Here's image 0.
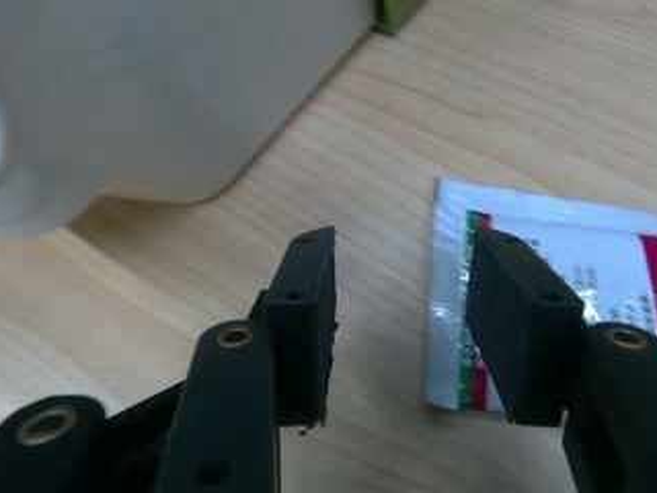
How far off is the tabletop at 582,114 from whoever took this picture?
15.7 cm

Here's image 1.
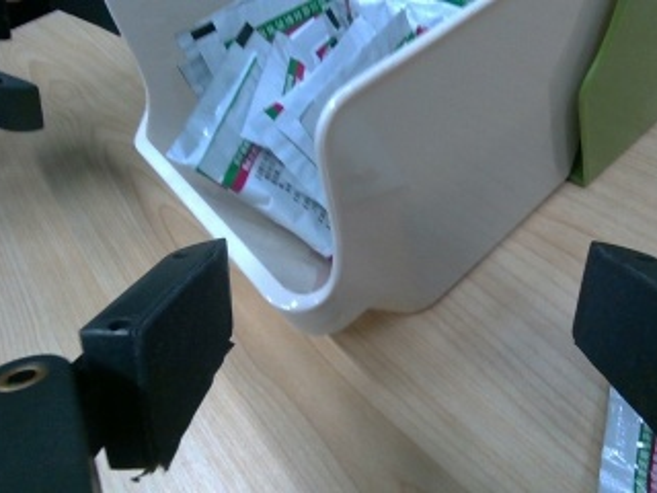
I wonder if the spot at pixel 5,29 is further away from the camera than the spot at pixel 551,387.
yes

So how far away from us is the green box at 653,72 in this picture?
17.1 cm

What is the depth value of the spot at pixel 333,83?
15.8 cm

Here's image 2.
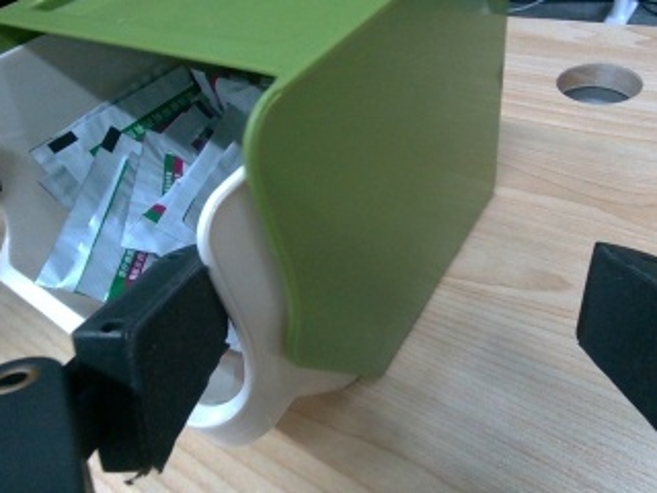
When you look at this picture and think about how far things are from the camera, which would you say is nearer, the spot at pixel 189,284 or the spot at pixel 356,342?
the spot at pixel 189,284

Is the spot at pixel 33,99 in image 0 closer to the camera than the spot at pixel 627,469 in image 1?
yes

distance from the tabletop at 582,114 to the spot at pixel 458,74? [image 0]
4.8 cm

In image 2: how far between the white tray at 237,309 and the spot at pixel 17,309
21.7 cm

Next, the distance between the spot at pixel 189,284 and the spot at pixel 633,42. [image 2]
35.7 cm

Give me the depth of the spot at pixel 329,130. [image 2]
9.8 cm

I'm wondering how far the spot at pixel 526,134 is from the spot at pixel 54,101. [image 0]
14.0 cm

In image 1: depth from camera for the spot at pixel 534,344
16.1 cm

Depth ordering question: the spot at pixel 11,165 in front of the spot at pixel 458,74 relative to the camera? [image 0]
yes

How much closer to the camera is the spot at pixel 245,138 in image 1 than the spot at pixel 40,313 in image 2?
8.6 cm

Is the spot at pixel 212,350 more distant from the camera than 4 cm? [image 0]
yes

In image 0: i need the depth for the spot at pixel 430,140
15.4 cm

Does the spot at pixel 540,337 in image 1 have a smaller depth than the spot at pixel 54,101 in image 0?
no

